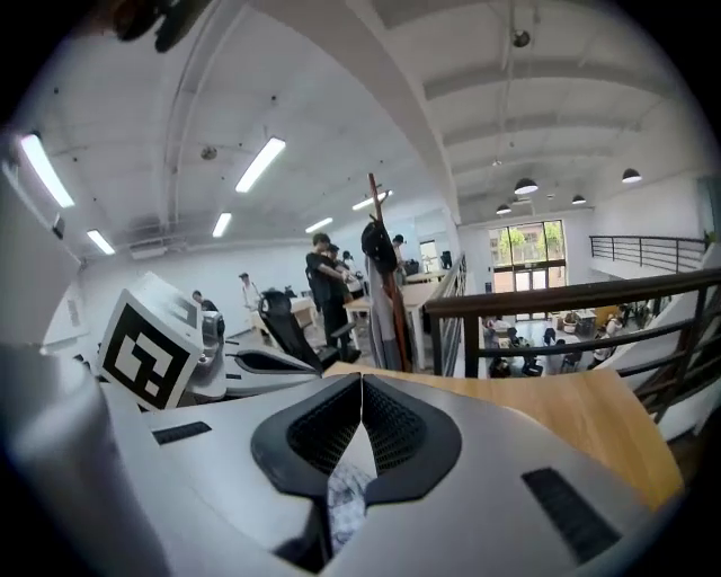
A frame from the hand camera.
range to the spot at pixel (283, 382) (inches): 6
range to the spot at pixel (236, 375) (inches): 5
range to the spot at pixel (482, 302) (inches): 19
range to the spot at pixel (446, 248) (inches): 167
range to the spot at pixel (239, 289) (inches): 158
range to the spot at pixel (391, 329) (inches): 42
